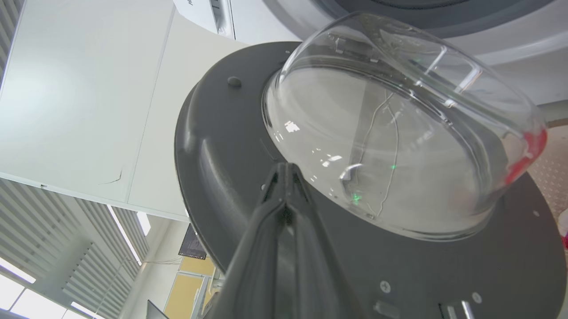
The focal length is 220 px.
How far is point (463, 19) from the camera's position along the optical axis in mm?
328

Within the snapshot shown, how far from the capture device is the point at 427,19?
0.37 metres

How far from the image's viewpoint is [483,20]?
308 millimetres

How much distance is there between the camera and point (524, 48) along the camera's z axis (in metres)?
0.32

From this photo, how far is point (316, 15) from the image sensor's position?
0.37 meters

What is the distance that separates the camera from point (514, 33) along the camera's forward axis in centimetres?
30.8

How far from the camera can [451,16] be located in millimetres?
341

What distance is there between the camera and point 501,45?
34.0 cm

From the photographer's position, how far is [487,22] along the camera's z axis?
1.011 ft
